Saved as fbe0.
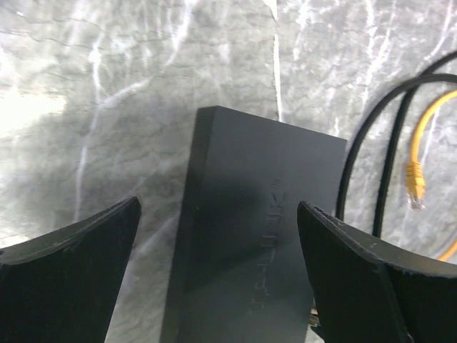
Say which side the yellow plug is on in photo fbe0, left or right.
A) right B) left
A)

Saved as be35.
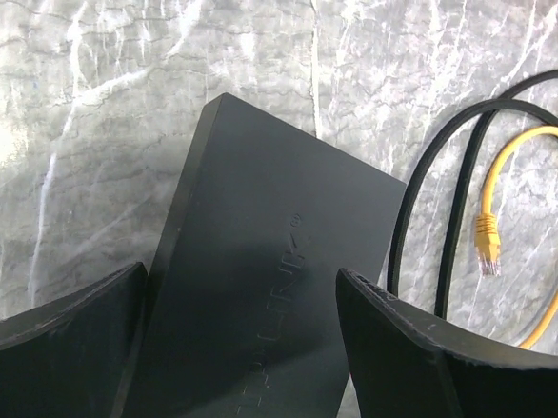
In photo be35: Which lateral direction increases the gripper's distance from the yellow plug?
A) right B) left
B)

